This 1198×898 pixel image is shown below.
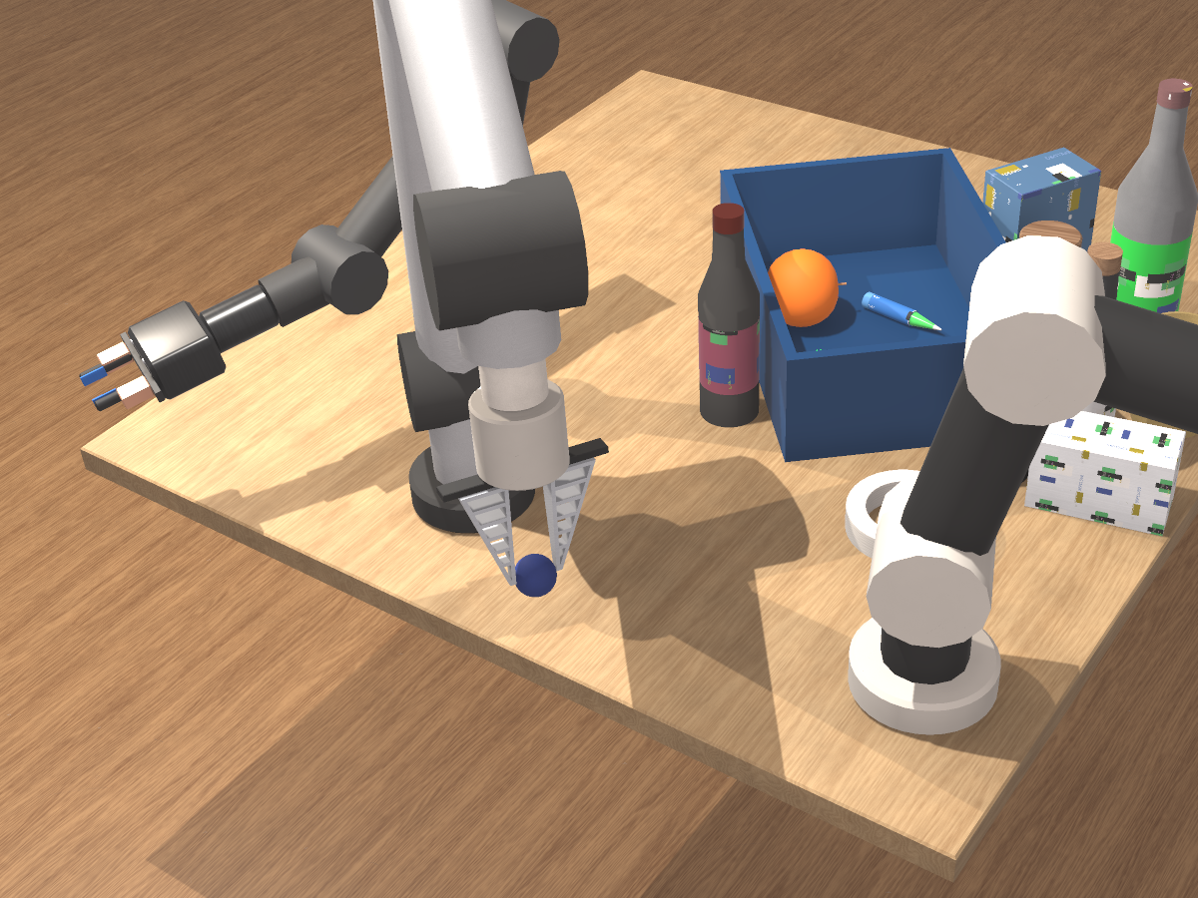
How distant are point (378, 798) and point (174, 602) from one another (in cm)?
54.4

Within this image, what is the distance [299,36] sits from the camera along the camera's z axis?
14.238ft

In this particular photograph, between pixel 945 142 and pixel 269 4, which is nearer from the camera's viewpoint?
pixel 945 142

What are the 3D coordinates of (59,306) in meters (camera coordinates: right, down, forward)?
(-1.047, -0.276, 3.366)

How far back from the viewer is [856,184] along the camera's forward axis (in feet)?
6.359

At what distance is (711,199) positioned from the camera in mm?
2115

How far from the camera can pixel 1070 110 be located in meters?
3.810

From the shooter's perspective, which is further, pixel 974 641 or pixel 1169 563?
pixel 1169 563

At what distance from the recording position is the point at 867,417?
5.479ft

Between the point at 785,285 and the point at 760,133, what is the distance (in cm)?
48.5

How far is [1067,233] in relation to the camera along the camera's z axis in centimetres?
174.6

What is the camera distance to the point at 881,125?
3799mm

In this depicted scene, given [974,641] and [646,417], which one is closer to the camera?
[974,641]

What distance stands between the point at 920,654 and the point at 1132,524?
0.323m

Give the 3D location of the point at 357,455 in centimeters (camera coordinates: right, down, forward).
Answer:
(-24.1, 0.6, 173.6)

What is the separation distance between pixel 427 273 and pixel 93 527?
1839mm

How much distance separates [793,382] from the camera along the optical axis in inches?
64.39
